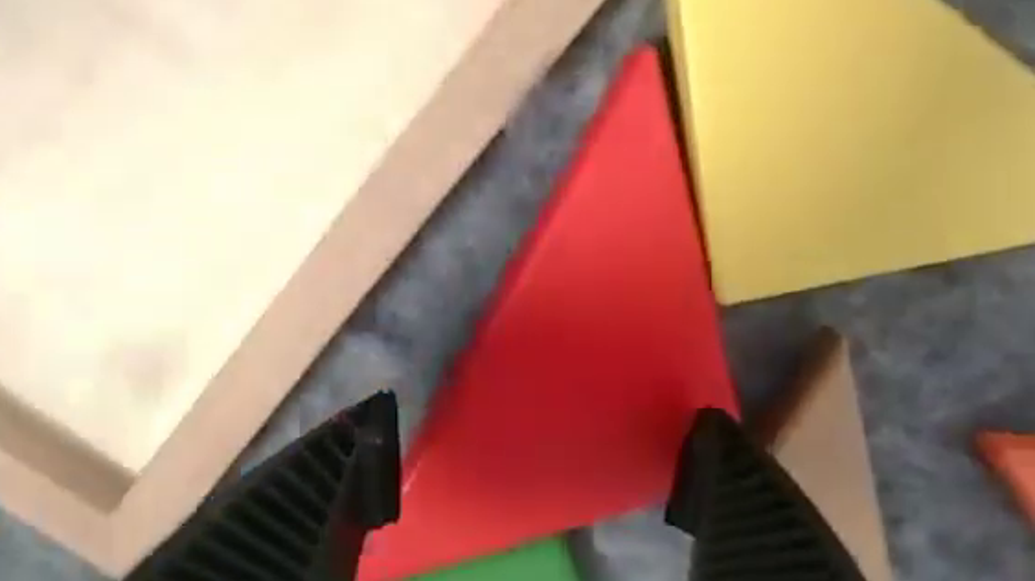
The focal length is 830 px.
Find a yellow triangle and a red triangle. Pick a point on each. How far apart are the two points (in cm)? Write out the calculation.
Yellow triangle: at (861, 124), depth ≈ 11.3 cm
Red triangle: at (559, 420), depth ≈ 12.4 cm
Difference across the image ≈ 5.8 cm
Depth difference = 12.4 − 11.3 = 1.1 cm
Distance = √(difference across the image² + depth difference²) = √(5.8² + 1.1²) = 5.9 cm
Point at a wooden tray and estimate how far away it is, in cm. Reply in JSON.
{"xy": [175, 89], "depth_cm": 11.9}
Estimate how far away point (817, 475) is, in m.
0.127
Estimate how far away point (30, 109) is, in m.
0.120
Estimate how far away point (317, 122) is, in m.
0.120
